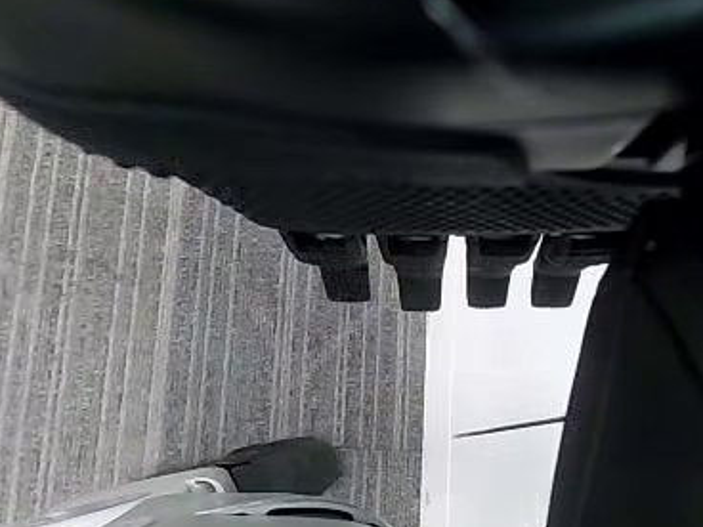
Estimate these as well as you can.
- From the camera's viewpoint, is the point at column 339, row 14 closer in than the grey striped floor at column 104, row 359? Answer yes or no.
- Yes.
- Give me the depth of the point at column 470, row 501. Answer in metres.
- I'd say 0.477 m.
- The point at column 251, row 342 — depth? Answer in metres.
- Close to 0.649 m.
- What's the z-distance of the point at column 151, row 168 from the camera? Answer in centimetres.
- Maybe 7.6 cm.
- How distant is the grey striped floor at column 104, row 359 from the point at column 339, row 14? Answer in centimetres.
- 63.1 cm or so.
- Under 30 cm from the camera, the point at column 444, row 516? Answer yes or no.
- No.
